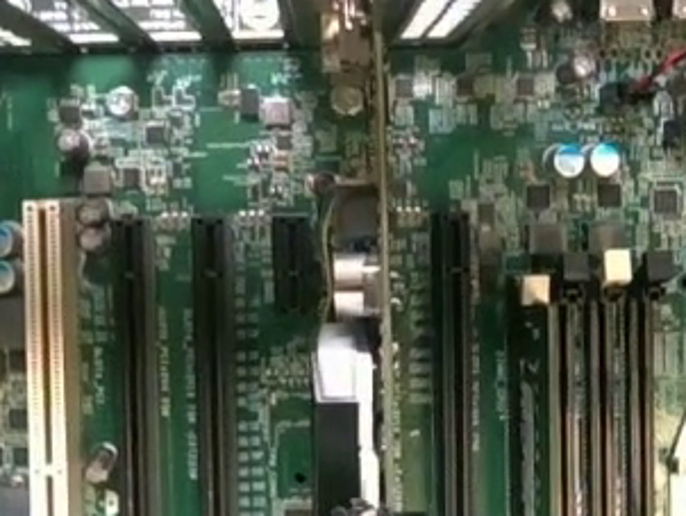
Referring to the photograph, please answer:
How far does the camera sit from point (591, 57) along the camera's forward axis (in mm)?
223

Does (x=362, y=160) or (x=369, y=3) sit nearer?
(x=369, y=3)

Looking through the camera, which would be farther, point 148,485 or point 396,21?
point 148,485

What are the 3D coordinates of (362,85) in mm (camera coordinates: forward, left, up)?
(230, -5, 45)

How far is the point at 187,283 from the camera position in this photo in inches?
9.20

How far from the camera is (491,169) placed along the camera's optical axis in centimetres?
23.4

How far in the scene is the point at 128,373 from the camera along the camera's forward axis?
23.4 cm

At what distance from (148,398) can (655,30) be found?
0.163 metres

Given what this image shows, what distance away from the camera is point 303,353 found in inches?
9.30

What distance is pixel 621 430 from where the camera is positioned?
238 millimetres

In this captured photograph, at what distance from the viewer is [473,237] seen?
0.764 ft

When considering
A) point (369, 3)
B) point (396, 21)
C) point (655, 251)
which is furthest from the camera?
point (655, 251)

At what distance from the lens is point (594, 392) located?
0.771 feet

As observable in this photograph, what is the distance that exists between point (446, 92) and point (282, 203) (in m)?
0.052

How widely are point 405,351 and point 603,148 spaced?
0.072 m

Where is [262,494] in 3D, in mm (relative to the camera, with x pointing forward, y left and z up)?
(238, 21, -62)

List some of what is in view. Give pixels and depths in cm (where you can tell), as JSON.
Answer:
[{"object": "gpu", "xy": [360, 323]}, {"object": "motherboard", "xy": [682, 323], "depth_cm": 23.8}]

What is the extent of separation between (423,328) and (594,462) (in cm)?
5.6
